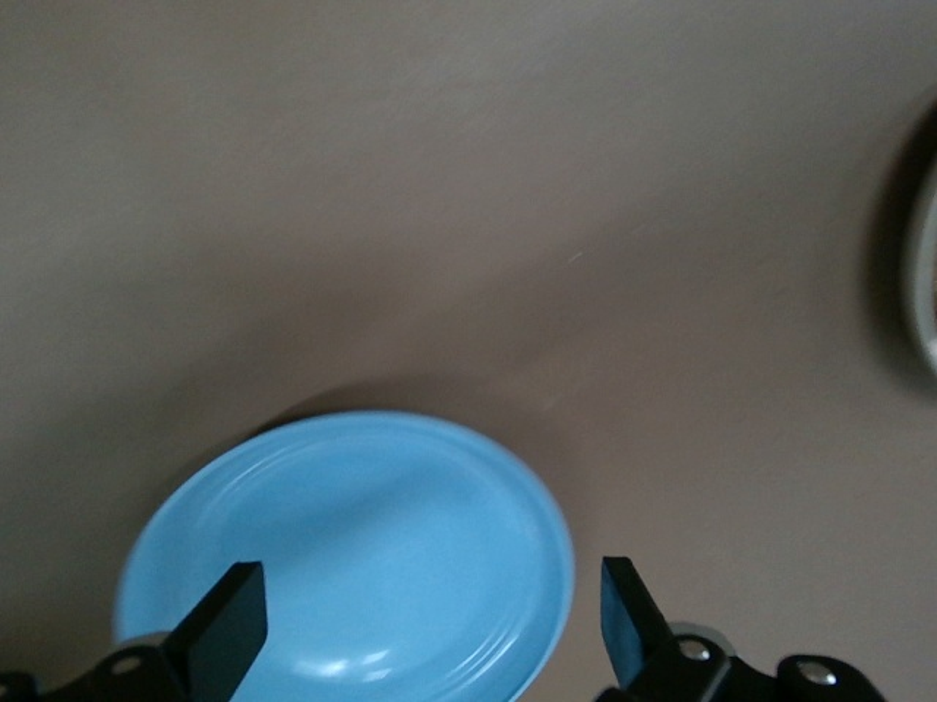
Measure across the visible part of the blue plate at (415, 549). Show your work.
Actual size ~ 19.6 cm
Edges: (131, 556), (571, 556)
Apparent size = 571 - 131 = 440 px
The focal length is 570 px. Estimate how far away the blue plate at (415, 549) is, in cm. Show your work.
Depth = focal length * actual size / apparent size = 570 * 19.6 / 440 = 25.4 cm
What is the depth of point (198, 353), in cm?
23.5
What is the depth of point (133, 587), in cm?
23.7
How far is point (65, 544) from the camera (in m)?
0.244
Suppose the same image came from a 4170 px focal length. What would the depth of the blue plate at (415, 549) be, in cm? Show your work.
Depth = focal length * actual size / apparent size = 4170 * 19.6 / 440 = 185.8 cm
